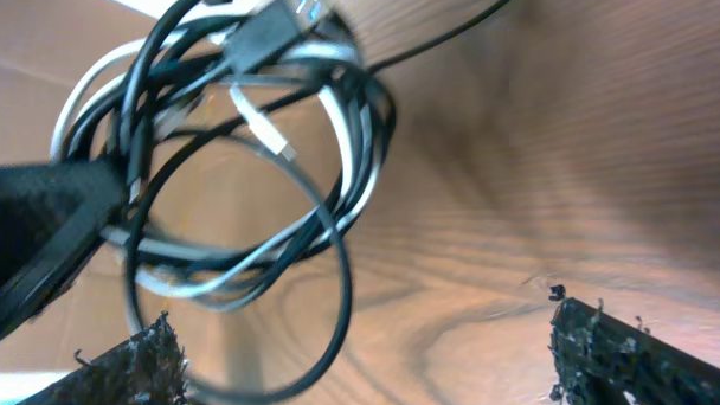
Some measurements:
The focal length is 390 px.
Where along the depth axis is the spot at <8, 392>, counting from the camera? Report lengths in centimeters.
About 71.3 cm.
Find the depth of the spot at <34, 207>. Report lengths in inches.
Its depth is about 5.1 in.
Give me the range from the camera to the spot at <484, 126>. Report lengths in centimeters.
About 22.8 cm from the camera.
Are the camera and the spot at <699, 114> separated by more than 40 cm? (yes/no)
no
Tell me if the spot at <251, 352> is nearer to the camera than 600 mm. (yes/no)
yes
